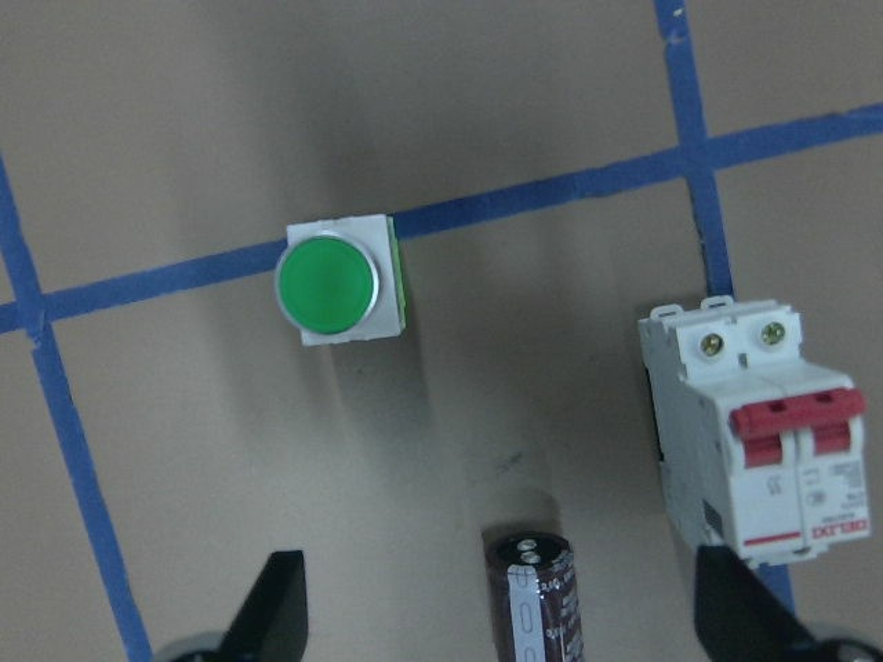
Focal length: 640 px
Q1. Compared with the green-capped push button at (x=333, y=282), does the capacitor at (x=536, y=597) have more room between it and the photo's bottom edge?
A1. no

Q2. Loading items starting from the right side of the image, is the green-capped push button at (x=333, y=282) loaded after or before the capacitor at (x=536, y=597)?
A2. after

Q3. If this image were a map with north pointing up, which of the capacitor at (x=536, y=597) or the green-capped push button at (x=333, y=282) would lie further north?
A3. the green-capped push button

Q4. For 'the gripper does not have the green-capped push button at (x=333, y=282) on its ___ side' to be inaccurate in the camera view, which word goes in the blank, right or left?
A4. left

